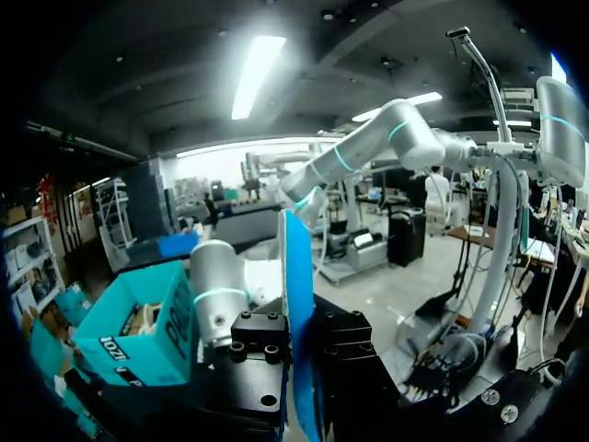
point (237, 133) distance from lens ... 13.5 feet.
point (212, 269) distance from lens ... 1.1 feet.
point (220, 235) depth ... 4.9 feet.
